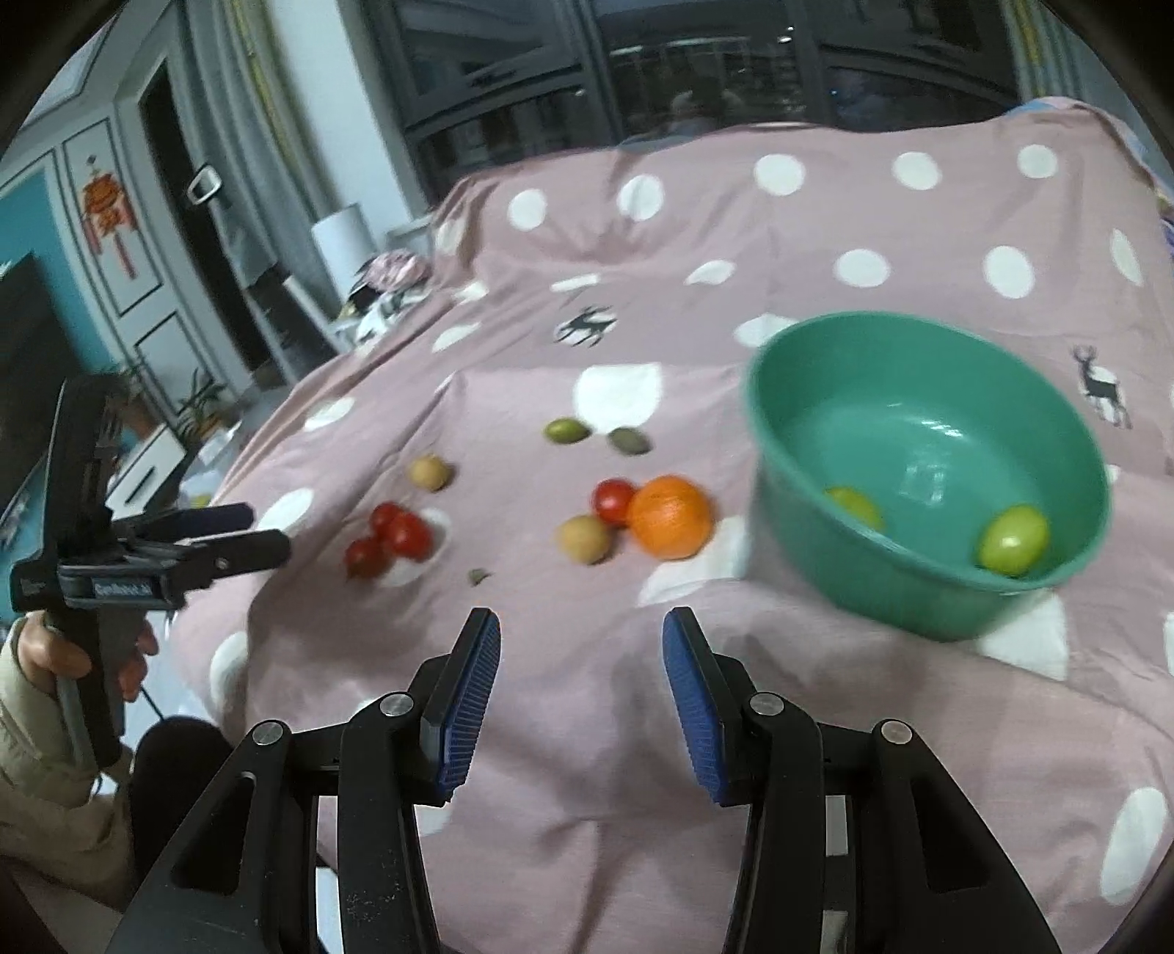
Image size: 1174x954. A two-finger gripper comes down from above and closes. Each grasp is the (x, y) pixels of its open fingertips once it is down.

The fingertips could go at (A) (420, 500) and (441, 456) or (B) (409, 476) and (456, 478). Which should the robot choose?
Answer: A

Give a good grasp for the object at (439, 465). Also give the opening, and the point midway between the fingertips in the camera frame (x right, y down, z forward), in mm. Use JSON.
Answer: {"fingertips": [[409, 506], [447, 450]], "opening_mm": 63, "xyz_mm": [-119, -20, 335]}

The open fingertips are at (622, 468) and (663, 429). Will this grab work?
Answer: No

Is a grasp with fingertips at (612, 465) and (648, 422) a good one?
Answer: Yes

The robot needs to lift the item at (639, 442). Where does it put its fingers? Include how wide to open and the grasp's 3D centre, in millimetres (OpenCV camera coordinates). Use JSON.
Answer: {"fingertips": [[607, 462], [649, 423]], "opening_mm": 47, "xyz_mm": [32, -41, 310]}

